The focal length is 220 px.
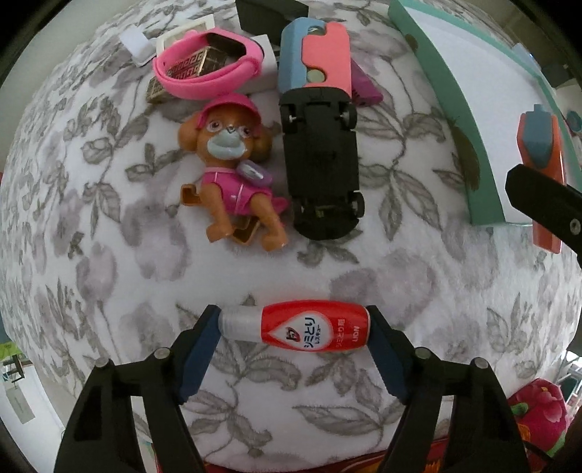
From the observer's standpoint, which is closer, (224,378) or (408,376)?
(408,376)

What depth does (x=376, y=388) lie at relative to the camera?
115 mm

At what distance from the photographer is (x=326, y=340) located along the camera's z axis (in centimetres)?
9.7

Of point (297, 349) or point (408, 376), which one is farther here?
point (297, 349)

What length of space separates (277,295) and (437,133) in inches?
5.90

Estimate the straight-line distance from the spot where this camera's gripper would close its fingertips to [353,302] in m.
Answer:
0.038

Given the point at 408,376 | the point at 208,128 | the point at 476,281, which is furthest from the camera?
the point at 476,281

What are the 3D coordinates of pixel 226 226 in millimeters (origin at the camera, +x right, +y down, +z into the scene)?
(-28, -10, 96)

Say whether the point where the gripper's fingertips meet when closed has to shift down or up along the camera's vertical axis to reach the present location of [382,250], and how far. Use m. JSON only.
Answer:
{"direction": "up", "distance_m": 0.035}

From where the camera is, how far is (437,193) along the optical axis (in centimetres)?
11.4

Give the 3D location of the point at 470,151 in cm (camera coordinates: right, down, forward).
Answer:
(11.3, -6.2, 9.6)

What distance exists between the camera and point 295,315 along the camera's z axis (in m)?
0.099

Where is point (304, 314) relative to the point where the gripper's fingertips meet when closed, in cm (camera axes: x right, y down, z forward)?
(0.7, -0.6, -3.2)

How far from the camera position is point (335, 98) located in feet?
0.270

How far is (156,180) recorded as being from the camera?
0.397 ft

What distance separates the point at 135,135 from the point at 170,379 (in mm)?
163

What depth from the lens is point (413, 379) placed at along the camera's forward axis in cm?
6.0

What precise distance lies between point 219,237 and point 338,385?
0.109 m

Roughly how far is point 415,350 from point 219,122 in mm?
129

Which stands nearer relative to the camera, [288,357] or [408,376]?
[408,376]

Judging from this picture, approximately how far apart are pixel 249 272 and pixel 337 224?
0.053 m

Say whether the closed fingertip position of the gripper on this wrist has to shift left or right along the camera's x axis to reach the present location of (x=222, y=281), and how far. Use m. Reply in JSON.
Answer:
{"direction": "left", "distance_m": 0.037}

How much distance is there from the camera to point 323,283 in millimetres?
117

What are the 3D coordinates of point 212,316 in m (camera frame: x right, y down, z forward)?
(-0.037, 0.032, 0.100)

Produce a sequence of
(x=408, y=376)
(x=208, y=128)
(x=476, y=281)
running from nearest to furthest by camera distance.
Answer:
(x=408, y=376), (x=208, y=128), (x=476, y=281)

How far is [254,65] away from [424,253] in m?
0.138

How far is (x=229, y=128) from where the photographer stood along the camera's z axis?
86 millimetres
